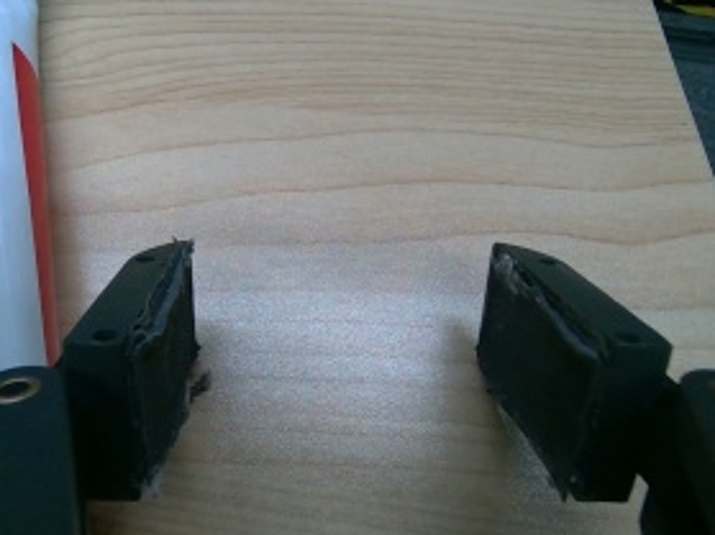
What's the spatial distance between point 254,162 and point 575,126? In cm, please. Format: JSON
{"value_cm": 8.0}
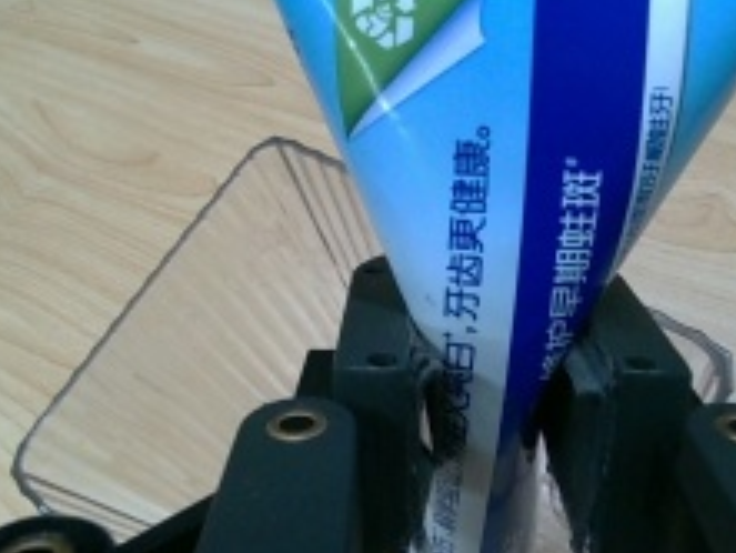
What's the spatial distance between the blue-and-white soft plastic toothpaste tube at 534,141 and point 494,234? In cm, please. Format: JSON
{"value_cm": 1.0}
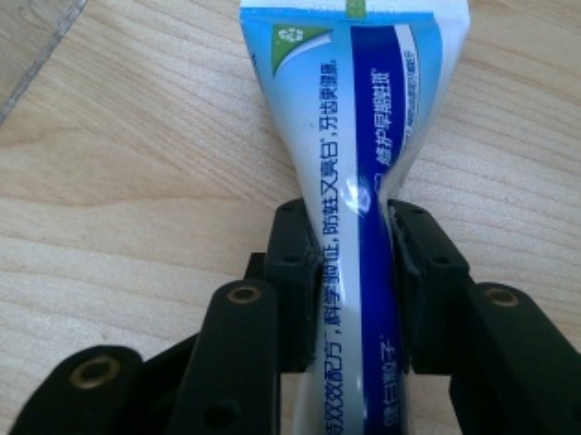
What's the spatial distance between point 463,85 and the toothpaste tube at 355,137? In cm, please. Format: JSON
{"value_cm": 6.5}
